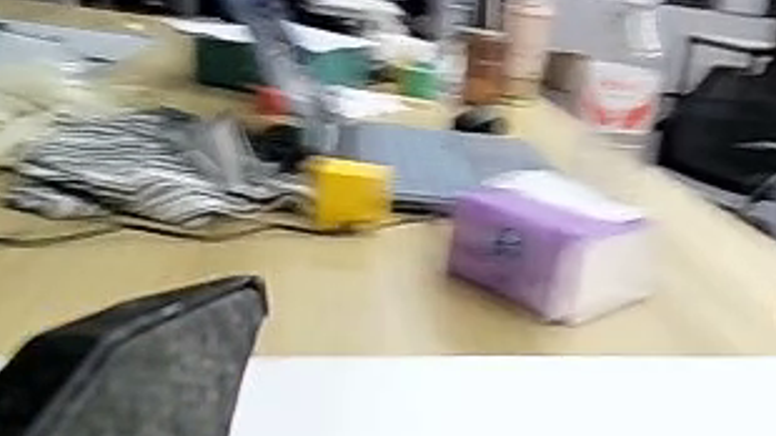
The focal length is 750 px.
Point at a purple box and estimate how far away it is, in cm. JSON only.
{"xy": [539, 239], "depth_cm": 48.3}
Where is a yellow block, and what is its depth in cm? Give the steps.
Pixel: (349, 189)
Endpoints: (314, 194), (391, 194)
Size in pixels = 391 − 314 = 77 px
Actual size ≈ 5.8 cm
Depth = focal length × actual size / size in pixels = 750 × 5.8 / 77 = 56.5 cm
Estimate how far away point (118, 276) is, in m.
0.436
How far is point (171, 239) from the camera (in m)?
0.502
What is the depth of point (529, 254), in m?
0.489
